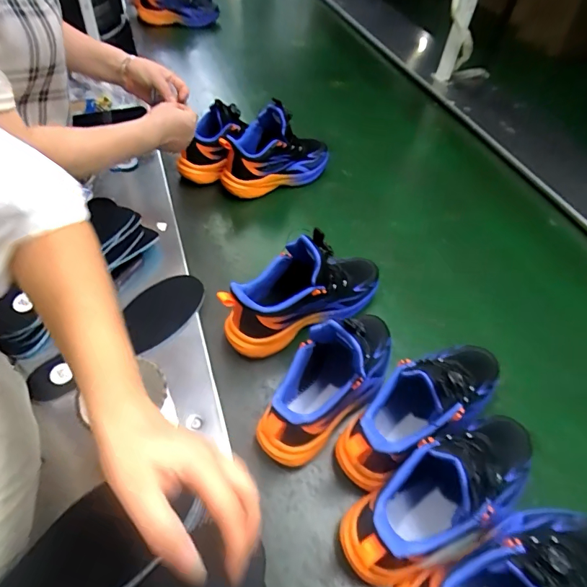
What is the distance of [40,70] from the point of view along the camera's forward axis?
0.532m

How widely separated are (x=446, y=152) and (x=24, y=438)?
1.051m

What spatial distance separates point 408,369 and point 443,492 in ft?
0.490

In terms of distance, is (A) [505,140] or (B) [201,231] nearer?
(B) [201,231]

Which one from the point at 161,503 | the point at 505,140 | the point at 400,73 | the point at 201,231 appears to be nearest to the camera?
the point at 161,503

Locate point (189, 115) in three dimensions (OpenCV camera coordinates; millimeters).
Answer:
(-173, -295, 684)

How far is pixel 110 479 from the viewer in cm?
24.6

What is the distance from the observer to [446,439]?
1.444 ft

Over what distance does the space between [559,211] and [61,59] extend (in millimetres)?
959

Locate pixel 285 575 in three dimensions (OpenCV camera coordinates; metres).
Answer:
(-0.008, 0.292, 0.426)

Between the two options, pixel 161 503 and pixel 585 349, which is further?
pixel 585 349

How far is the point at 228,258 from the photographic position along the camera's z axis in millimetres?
734

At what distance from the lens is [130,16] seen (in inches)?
60.56

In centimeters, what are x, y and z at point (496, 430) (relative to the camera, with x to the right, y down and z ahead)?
(24.6, 16.5, 49.9)

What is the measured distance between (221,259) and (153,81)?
0.336 metres

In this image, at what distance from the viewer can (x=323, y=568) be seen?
0.433 metres

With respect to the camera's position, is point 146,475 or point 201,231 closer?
point 146,475

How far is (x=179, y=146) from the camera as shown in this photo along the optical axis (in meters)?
0.710

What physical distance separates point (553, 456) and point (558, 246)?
49.3cm

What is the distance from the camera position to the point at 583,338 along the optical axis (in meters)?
0.711

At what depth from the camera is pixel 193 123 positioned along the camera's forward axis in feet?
2.226

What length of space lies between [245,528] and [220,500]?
2.5cm

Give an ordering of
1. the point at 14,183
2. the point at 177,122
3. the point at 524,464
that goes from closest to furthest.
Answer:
1. the point at 14,183
2. the point at 524,464
3. the point at 177,122
